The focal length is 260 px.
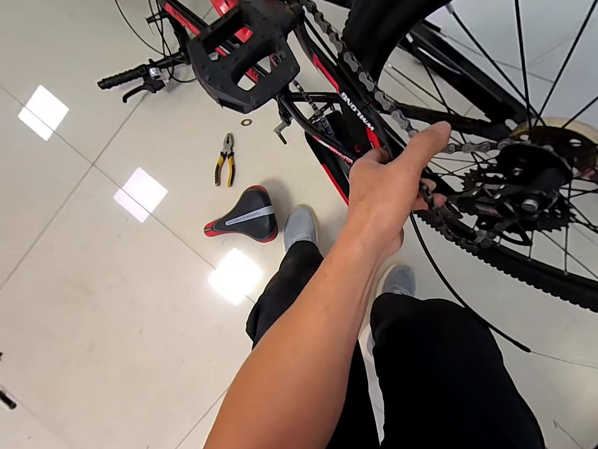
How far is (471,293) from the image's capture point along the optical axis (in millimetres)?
893

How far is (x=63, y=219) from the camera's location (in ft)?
2.934

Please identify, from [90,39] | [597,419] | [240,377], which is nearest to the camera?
[240,377]

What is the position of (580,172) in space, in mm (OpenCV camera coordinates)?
(312, -57, 283)

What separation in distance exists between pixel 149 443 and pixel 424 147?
4.116 feet

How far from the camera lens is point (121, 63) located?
1.073m

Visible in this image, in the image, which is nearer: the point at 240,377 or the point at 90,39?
the point at 240,377

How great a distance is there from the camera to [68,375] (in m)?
0.838

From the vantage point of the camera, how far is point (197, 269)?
0.860 metres

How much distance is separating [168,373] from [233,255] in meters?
0.499

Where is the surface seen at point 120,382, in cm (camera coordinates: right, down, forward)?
(-64.4, 56.9, 92.0)

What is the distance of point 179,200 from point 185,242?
0.133 m

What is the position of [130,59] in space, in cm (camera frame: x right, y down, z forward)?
(-70.9, -69.3, 107.7)

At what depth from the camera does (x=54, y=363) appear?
0.831m

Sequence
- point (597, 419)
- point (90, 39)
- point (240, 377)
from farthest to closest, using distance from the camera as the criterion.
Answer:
point (90, 39) → point (597, 419) → point (240, 377)

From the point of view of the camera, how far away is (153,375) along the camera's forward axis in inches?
36.03

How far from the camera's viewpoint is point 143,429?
90.2cm

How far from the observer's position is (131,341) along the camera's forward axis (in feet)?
2.878

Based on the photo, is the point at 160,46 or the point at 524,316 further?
the point at 524,316

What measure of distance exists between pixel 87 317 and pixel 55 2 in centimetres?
108.0

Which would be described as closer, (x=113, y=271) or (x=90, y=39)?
(x=113, y=271)

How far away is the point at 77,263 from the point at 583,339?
159.7 centimetres

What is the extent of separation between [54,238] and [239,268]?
0.700 metres
